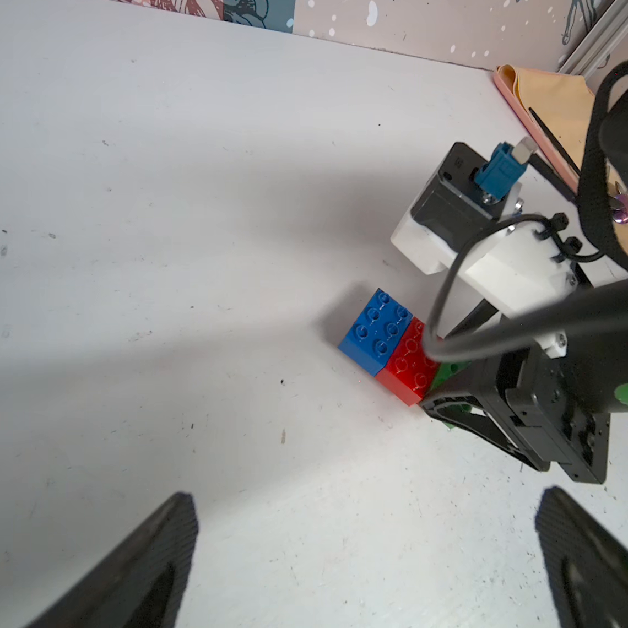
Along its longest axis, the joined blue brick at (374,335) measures 0.051 m.
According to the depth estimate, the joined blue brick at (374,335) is 0.268 m from the camera.
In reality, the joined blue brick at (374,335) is 0.034 m wide.
